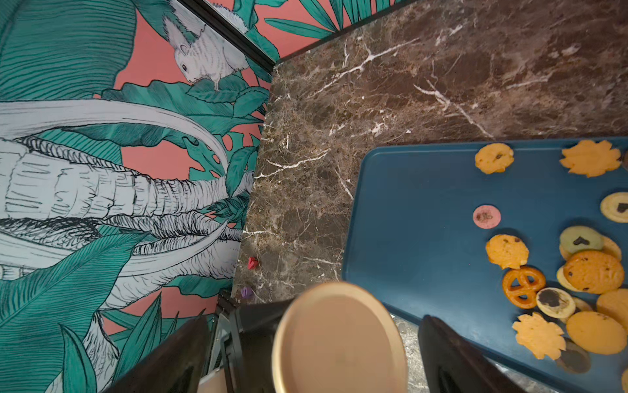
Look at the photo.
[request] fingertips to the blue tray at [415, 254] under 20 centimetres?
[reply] No
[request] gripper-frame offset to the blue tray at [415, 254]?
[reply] 17.0 centimetres right / 14.6 centimetres down / 22.7 centimetres forward
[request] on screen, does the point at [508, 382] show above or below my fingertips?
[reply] Below
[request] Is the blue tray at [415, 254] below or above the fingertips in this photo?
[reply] Above
